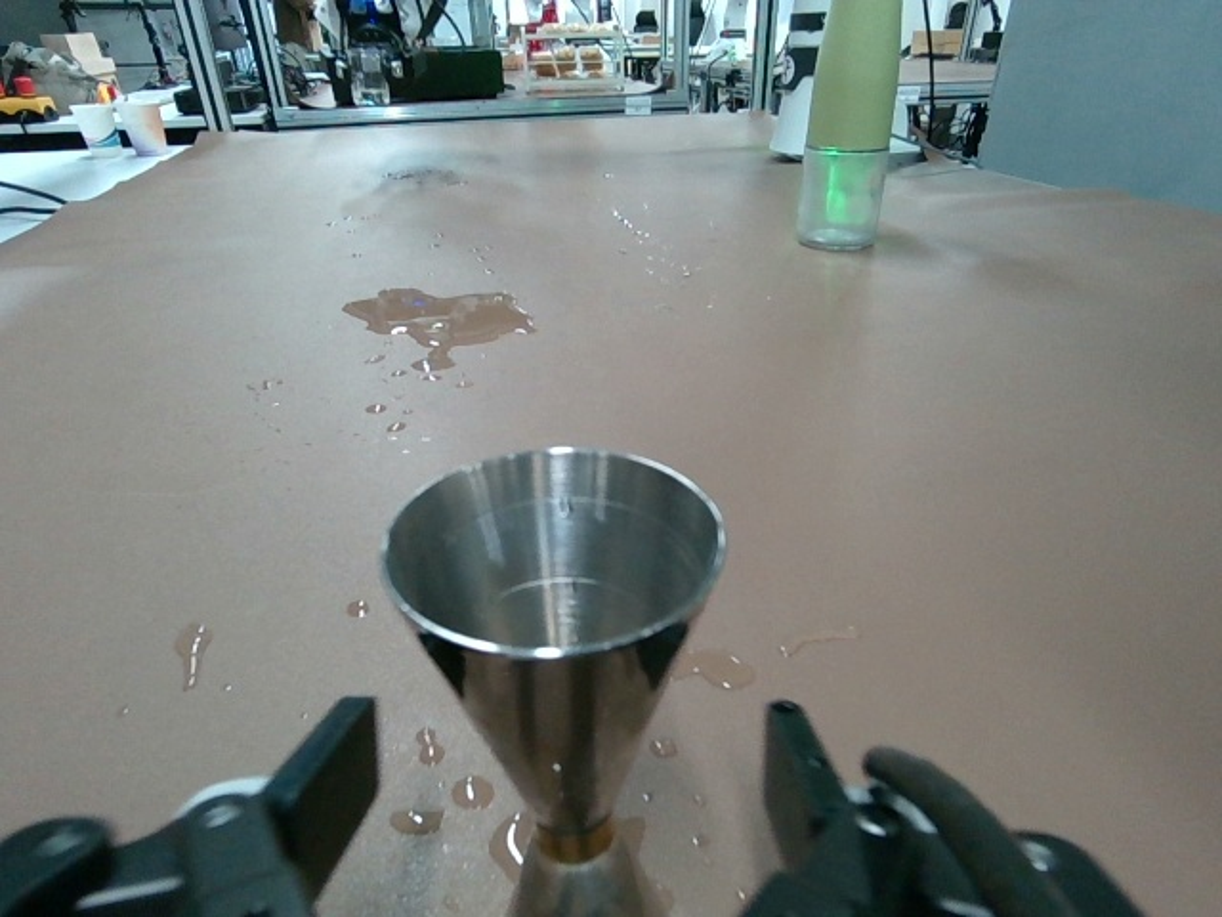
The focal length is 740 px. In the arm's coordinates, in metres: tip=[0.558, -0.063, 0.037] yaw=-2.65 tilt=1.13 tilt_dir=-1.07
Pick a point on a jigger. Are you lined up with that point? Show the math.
Jigger: pixel (548, 574)
Spot straight below the gripper: (570, 746)
Offset right in the image ~ 0.001 m
Offset up in the image ~ -0.012 m (as if seen from straight overhead; perspective puts the point's pixel above the landing spot)
Image right, in the arm's axes = (cos(yaw), sin(yaw)) = (cos(-2.65), sin(-2.65)) = (-0.882, -0.472)
Image up, in the arm's axes = (-sin(yaw), cos(yaw)) = (0.472, -0.882)
Move = offset right * image right + offset up * image up = 0.001 * (-0.882, -0.472) + (-0.012) * (0.472, -0.882) = (-0.007, 0.010) m
Goal = tip + move = (0.558, -0.063) + (-0.007, 0.010) = (0.551, -0.053) m
Distance to move = sqrt((-0.007)**2 + 0.010**2) = 0.012 m
Lined up (within 0.02 m)? 0.012 < 0.02, so yes
